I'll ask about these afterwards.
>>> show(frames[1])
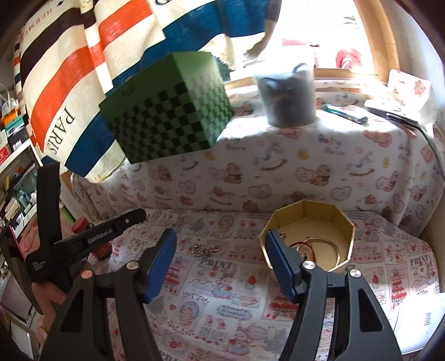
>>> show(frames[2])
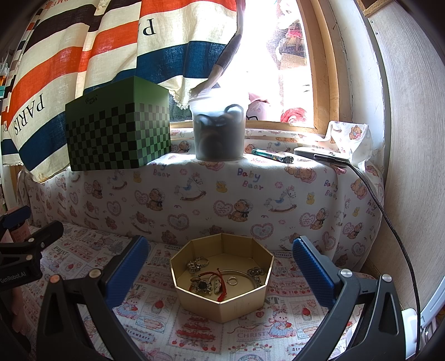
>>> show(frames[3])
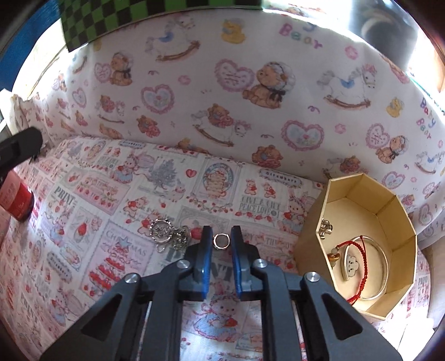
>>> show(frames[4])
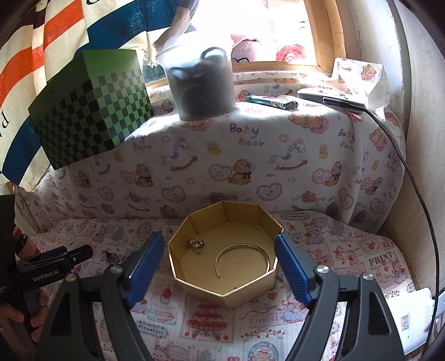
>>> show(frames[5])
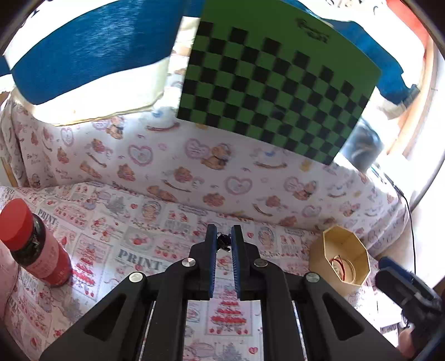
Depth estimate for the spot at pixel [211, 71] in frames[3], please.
Approximately 10.4 cm.
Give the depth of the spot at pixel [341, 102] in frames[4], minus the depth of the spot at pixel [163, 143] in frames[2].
-13.8 cm.
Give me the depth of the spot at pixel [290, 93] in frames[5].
Approximately 12.0 cm.
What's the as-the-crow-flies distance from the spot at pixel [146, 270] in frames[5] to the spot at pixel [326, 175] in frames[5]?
Approximately 25.4 cm.
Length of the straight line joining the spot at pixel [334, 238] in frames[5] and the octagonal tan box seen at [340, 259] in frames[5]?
Approximately 4.5 cm.
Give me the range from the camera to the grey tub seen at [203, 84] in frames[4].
Approximately 17.1 cm.
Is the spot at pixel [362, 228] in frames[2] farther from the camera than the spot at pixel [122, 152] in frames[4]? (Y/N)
Y.
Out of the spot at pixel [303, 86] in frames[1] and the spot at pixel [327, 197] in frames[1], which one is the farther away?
The spot at pixel [327, 197] in frames[1].
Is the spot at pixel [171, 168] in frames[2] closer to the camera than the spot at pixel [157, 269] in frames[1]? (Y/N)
N.
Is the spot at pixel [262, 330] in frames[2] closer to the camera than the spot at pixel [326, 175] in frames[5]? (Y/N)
Y.
